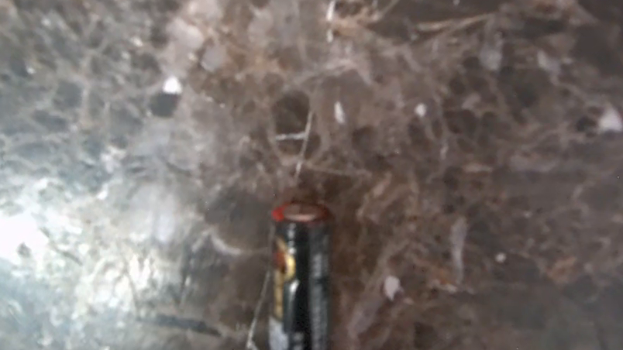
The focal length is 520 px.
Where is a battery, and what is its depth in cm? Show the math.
Location: (301, 218)
Opposite edges: (268, 339), (328, 340)
Span in the image = √((328 − 268)² + (340 − 339)²) = 60 px
Actual span ≈ 1.0 cm
Distance = focal length × actual span ÷ span in the image = 520 × 1.0 ÷ 60 = 8.7 cm
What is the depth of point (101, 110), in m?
0.087
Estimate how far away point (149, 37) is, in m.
0.085
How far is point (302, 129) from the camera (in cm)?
8.7
